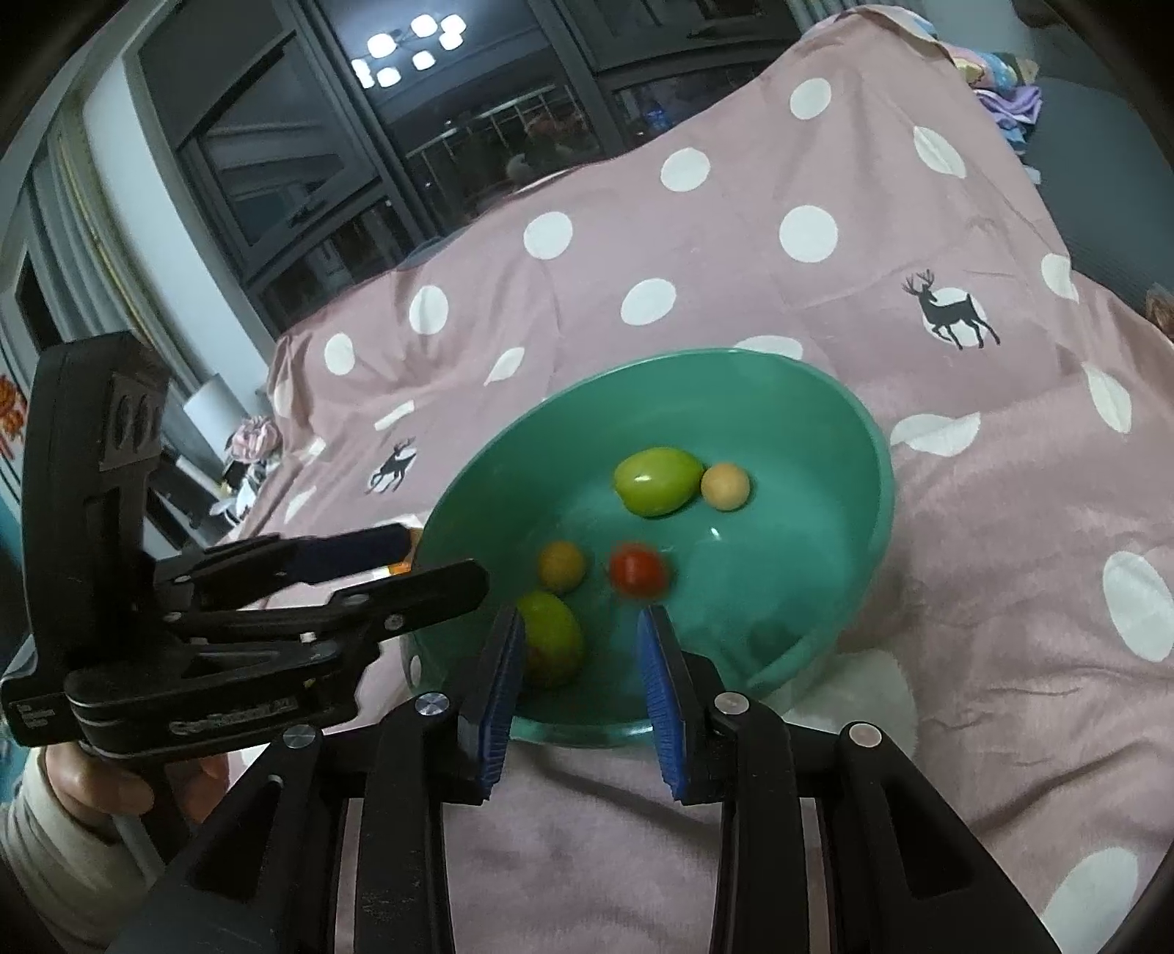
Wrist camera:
**To move the green bowl @ (866, 456) to the centre of the picture, should it be slid left or right?**
Left.

**Between the green bowl @ (866, 456) and the image centre, which has the larger pixel x-coordinate, the object or the centre?**
The object.

